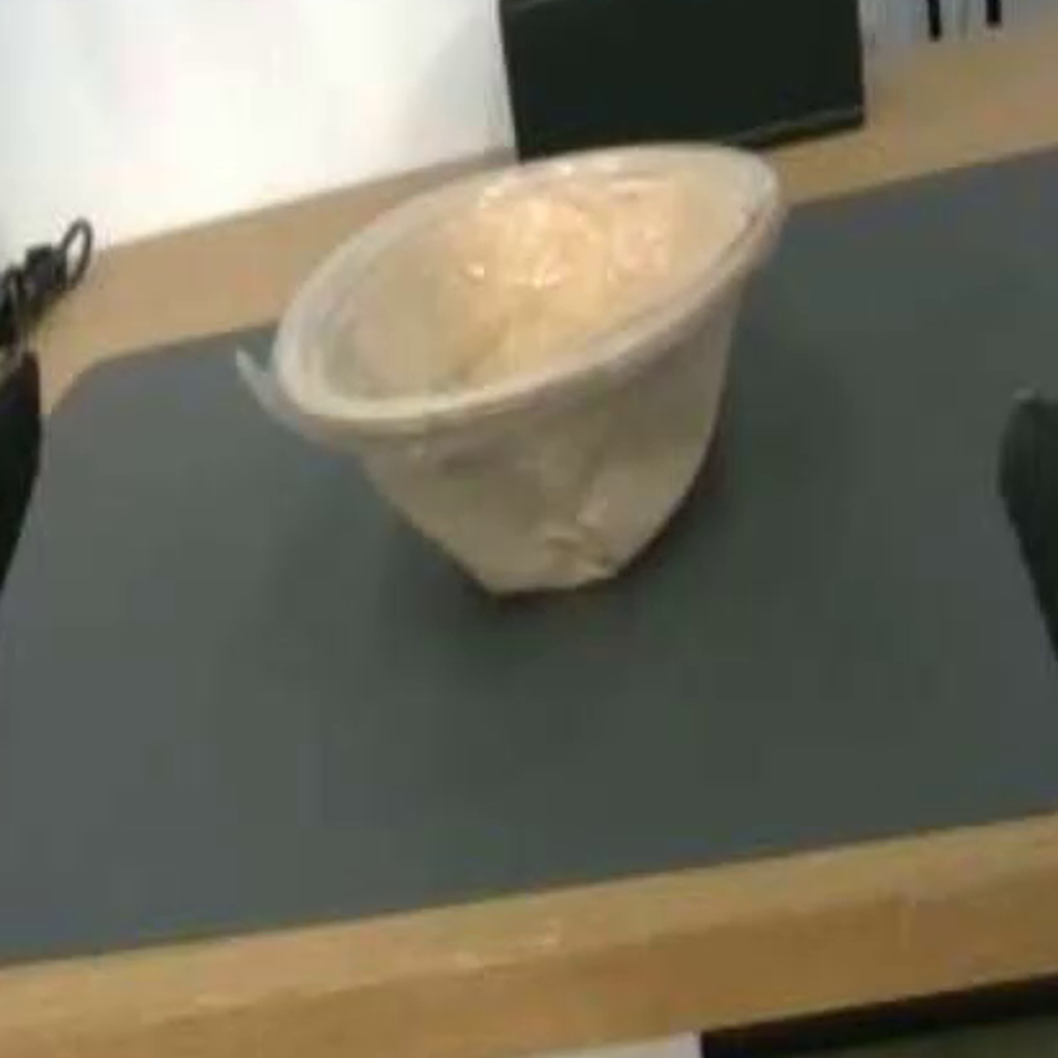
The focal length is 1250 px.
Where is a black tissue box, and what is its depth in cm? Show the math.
Pixel: (727, 32)
Opposite edges: (507, 58), (858, 9)
Size in the image = √((858 - 507)² + (58 - 9)²) = 354 px
True size ≈ 19.3 cm
Distance = focal length × true size / size in the image = 1250 × 19.3 / 354 = 68.1 cm
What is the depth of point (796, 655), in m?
0.33
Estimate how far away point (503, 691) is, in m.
0.35
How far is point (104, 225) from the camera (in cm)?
89.9
